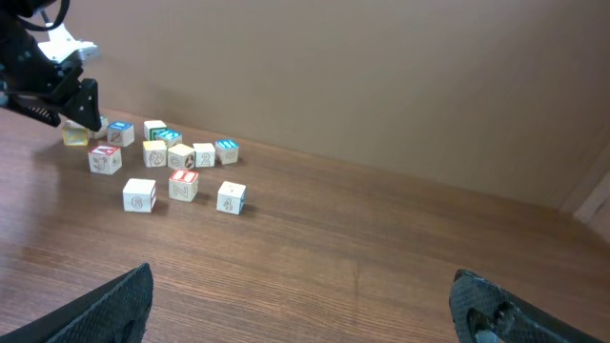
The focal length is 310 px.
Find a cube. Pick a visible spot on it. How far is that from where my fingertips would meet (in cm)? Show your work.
Where the fingertips would meet: pixel (301, 284), depth ~ 9.5 cm
Cube: pixel (138, 191), depth ~ 36.3 cm
Forward = object depth - fingertip depth = 36.3 - 9.5 = 26.8 cm
Right of the fingertips ~ -19.2 cm
Down from the fingertips ~ -1.1 cm
Distance = sqrt(forward**2 + right**2 + down**2) = sqrt(26.8**2 + (-19.2)**2 + (-1.1)**2) = 33.0 cm
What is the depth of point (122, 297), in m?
0.079
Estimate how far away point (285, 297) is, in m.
0.306
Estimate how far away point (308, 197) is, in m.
0.481
